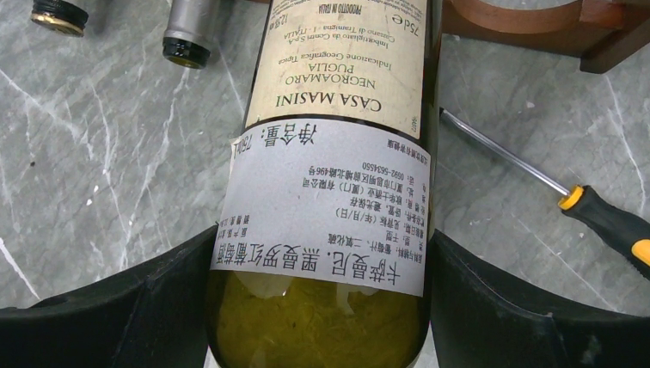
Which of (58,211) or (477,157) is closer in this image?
(477,157)

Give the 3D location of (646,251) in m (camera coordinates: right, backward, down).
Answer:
(0.176, -0.195, 0.037)

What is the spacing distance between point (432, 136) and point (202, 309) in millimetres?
93

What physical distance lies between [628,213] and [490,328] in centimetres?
19.2

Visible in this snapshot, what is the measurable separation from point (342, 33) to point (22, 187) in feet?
0.924

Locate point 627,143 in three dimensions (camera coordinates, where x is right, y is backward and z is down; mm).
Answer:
(191, -227, -26)

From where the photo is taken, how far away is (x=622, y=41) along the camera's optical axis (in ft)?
0.653

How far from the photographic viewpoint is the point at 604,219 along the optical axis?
0.206 meters

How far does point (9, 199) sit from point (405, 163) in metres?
0.305

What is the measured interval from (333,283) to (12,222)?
292mm

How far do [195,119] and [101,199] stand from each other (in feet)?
0.289

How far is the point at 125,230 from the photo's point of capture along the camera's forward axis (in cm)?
26.3

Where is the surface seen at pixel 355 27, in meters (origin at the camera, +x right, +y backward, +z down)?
(0.010, -0.118, -0.050)

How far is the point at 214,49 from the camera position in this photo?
271 mm

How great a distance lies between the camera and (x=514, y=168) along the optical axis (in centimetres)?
23.4

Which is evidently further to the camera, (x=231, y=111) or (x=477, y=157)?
(x=231, y=111)

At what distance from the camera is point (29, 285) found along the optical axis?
0.267m

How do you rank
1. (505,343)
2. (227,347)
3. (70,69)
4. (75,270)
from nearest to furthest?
(505,343)
(227,347)
(75,270)
(70,69)

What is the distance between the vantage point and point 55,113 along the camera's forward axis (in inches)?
11.09

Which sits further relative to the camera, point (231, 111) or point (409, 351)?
point (231, 111)

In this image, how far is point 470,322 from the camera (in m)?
0.087

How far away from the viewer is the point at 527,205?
23.0 cm

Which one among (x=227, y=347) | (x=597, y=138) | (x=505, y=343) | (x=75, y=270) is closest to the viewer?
(x=505, y=343)
